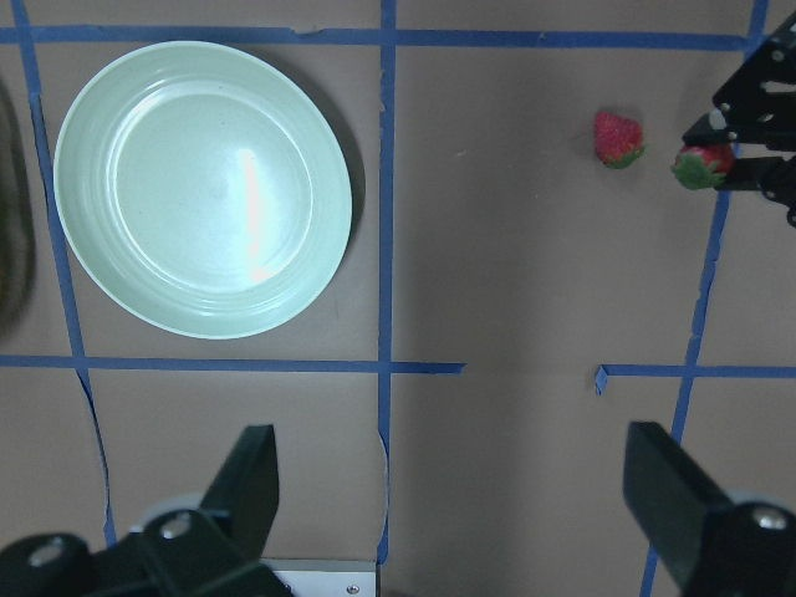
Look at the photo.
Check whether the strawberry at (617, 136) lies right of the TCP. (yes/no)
yes
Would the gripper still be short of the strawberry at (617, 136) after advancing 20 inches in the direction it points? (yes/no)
no
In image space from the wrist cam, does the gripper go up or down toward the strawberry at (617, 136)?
up
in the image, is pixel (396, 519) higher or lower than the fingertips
lower
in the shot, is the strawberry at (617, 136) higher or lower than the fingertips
higher
